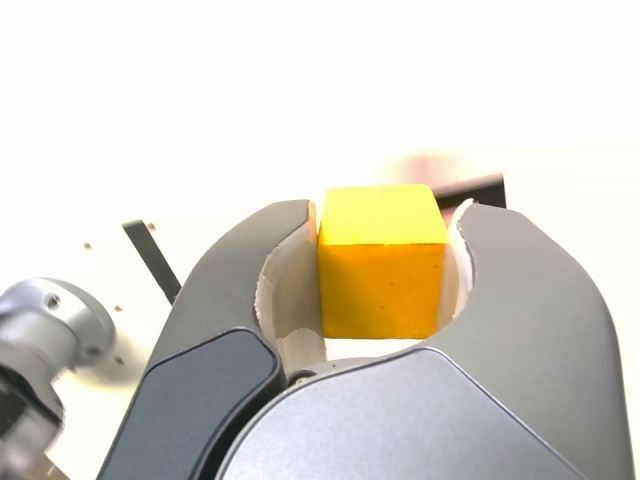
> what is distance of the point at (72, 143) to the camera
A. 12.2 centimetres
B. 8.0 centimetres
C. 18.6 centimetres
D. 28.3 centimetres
D. 28.3 centimetres
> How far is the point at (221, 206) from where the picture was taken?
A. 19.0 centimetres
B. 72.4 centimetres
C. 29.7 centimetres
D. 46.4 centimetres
C. 29.7 centimetres
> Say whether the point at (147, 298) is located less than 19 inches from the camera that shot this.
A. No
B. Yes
B. Yes
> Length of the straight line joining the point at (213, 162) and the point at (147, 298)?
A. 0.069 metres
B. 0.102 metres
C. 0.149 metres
C. 0.149 metres
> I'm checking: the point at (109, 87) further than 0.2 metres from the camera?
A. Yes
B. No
A. Yes
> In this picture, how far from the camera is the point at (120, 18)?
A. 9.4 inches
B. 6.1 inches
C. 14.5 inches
A. 9.4 inches
